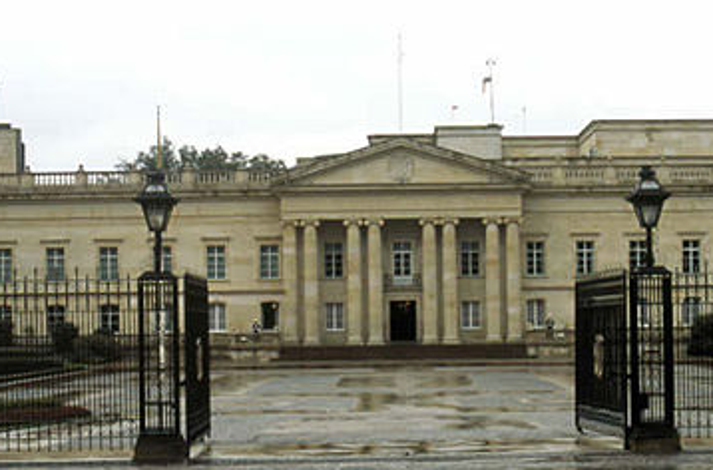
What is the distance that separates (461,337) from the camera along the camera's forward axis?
63.7 m

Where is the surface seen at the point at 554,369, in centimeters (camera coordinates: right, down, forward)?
(733, 497, 4535)

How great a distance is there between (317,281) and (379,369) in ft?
51.8

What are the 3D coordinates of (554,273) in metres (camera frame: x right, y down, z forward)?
(10.43, 2.04, 64.74)

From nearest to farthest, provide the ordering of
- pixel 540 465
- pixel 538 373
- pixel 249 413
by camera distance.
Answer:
pixel 540 465
pixel 249 413
pixel 538 373

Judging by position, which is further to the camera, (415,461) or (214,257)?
(214,257)

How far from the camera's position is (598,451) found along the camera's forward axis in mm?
15738

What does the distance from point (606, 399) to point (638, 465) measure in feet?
10.2

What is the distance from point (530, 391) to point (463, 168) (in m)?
32.7

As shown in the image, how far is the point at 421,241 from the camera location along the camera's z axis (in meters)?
64.8

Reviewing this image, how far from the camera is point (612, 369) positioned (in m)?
17.3

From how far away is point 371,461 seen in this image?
15.3 meters

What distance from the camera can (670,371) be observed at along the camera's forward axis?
51.2 ft

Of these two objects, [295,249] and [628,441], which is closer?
[628,441]

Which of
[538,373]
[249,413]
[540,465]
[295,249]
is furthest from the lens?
[295,249]

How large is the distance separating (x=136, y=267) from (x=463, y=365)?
21241 mm

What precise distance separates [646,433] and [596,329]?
7.51 feet

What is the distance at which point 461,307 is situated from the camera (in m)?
64.5

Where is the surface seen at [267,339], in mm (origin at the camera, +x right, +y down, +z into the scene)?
(-4000, 4731, 55972)

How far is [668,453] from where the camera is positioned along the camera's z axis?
15.7 m

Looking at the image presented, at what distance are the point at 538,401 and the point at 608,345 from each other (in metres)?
9.89

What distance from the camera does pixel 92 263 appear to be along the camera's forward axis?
64.8 m
